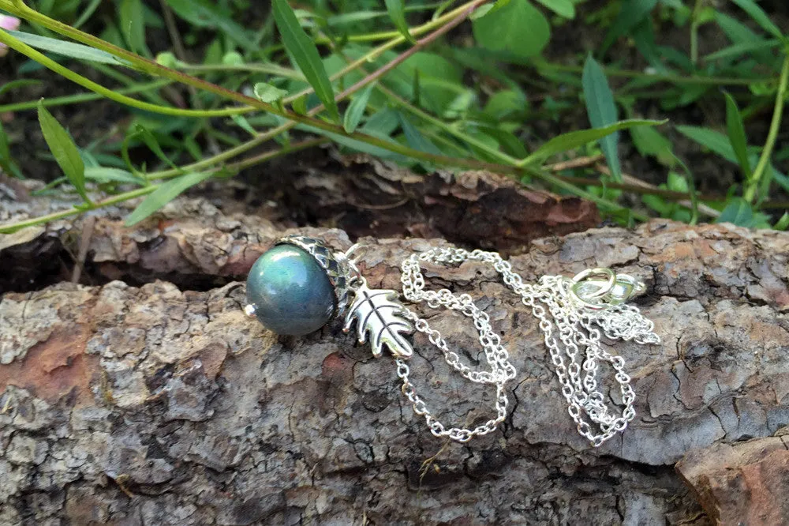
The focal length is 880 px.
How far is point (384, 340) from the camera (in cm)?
11.1
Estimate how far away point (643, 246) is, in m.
0.127
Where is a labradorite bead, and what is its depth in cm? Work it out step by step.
Location: (290, 291)
Endpoints: (262, 255), (319, 328)
Apparent size = sqrt((319 - 262)^2 + (328 - 255)^2) = 93 px
True size ≈ 1.1 cm
Distance from the camera = focal length * true size / apparent size = 880 * 1.1 / 93 = 10.4 cm
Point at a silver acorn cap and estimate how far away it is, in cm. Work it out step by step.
Location: (327, 264)
Endpoints: (295, 234), (347, 306)
Apparent size = sqrt((347 - 295)^2 + (306 - 234)^2) = 89 px
True size ≈ 1.1 cm
Distance from the camera = focal length * true size / apparent size = 880 * 1.1 / 89 = 10.9 cm
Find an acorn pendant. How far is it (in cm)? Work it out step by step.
Location: (323, 295)
Endpoints: (252, 268), (412, 330)
Apparent size = sqrt((412 - 252)^2 + (330 - 268)^2) = 172 px
True size ≈ 2.1 cm
Distance from the camera = focal length * true size / apparent size = 880 * 2.1 / 172 = 10.7 cm
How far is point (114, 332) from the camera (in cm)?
11.1
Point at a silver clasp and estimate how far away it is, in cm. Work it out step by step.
Location: (603, 288)
Endpoints: (568, 289), (645, 287)
Apparent size = sqrt((645 - 568)^2 + (289 - 287)^2) = 77 px
True size ≈ 1.0 cm
Distance from the camera = focal length * true size / apparent size = 880 * 1.0 / 77 = 11.4 cm
